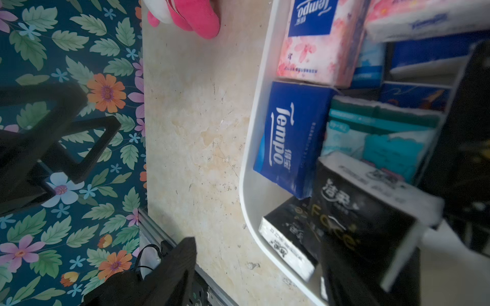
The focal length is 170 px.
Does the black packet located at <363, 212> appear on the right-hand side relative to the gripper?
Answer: yes
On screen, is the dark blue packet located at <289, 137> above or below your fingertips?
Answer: above
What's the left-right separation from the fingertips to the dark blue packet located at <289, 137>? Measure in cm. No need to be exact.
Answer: right: 3 cm
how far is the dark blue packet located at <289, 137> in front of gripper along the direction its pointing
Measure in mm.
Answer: 50 mm
